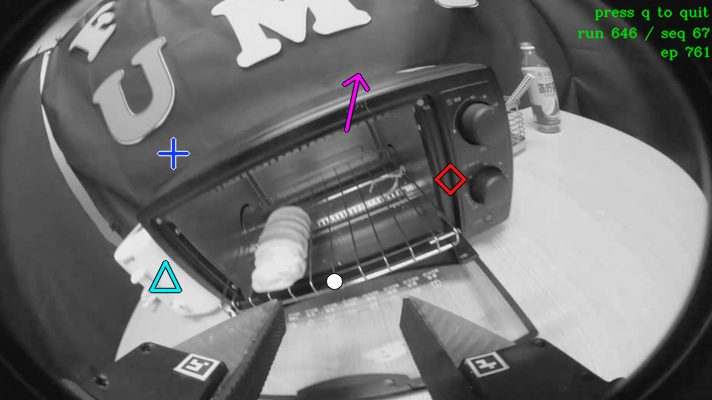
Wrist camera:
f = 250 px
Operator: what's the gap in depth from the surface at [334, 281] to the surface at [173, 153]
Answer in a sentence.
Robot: Relative to the surface at [334, 281], the surface at [173, 153] is further back by 307mm.
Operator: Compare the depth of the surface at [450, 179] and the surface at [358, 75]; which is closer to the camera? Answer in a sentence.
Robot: For the surface at [450, 179] versus the surface at [358, 75], closer to the camera is the surface at [450, 179].
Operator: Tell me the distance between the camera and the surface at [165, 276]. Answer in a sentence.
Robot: The distance between the lens and the surface at [165, 276] is 227mm.
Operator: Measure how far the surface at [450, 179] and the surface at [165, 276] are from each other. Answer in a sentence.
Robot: The distance separating the surface at [450, 179] and the surface at [165, 276] is roughly 333mm.
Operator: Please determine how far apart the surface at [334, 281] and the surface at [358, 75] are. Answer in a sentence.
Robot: Going straight from the surface at [334, 281] to the surface at [358, 75] covers 505mm.
